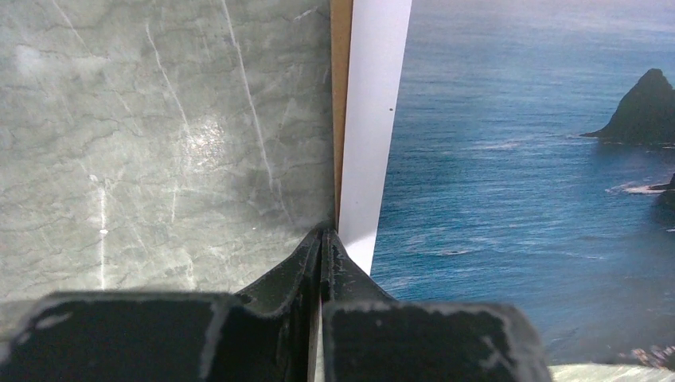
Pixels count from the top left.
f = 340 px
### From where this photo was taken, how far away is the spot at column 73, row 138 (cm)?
11.0 cm

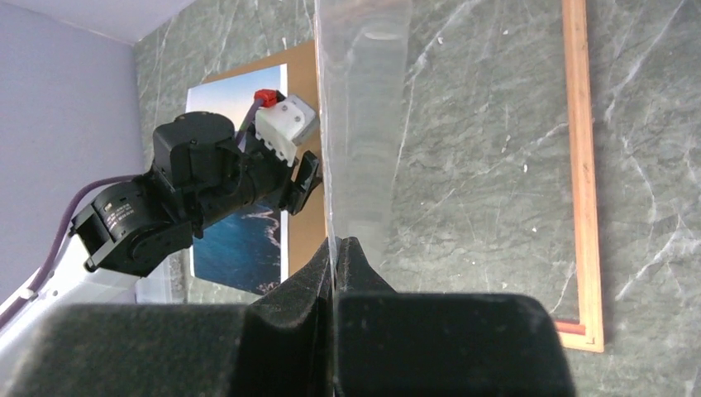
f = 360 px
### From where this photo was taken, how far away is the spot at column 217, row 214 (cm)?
38.1 cm

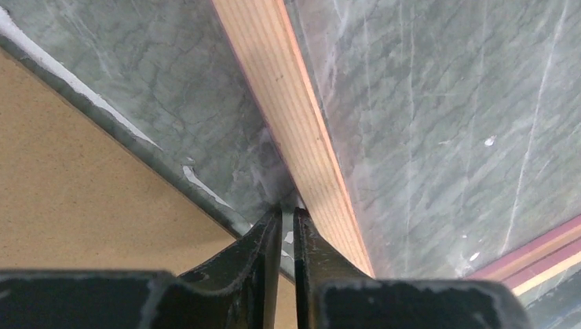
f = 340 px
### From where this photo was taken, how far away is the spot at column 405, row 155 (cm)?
15.7 cm

